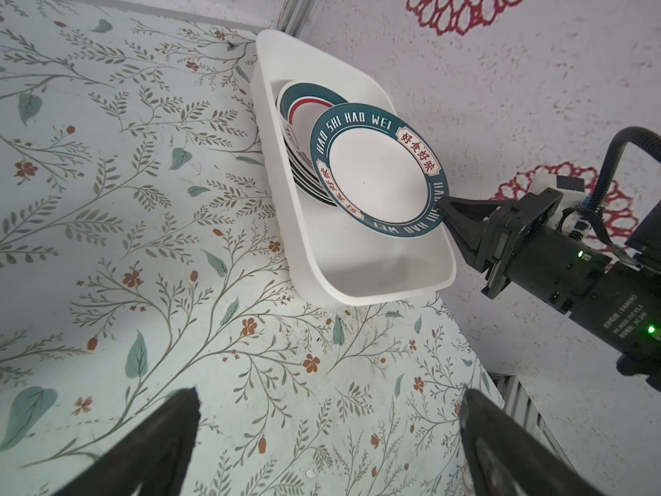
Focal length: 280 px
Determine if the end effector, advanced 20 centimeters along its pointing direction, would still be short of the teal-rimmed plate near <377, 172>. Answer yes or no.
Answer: Yes.
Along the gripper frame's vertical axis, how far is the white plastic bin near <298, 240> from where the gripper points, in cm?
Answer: It's 3.1 centimeters down in the gripper's frame.
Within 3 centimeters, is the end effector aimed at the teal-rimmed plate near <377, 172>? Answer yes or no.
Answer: No.
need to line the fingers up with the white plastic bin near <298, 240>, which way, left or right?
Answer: Left for the white plastic bin near <298, 240>.
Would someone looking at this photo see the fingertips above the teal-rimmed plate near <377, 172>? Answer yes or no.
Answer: No.
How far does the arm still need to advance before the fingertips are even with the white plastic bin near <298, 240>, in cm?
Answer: 18.3 centimeters along the approach axis.
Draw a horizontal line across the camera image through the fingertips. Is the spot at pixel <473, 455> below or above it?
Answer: The spot at pixel <473, 455> appears below the fingertips in the camera image.
